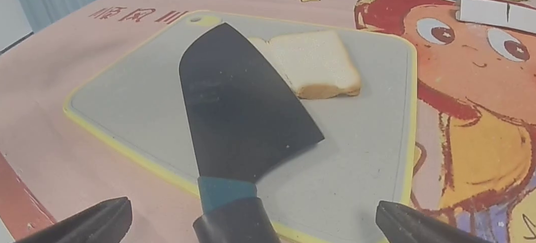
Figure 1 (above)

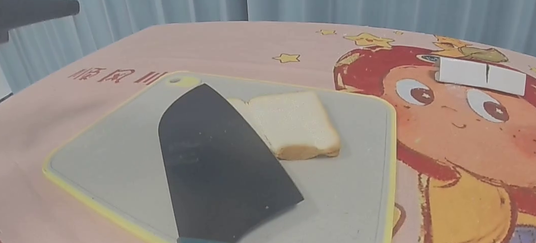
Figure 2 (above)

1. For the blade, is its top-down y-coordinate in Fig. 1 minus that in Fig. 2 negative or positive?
Negative
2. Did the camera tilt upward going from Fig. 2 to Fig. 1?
No
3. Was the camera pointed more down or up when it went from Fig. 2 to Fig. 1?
Down
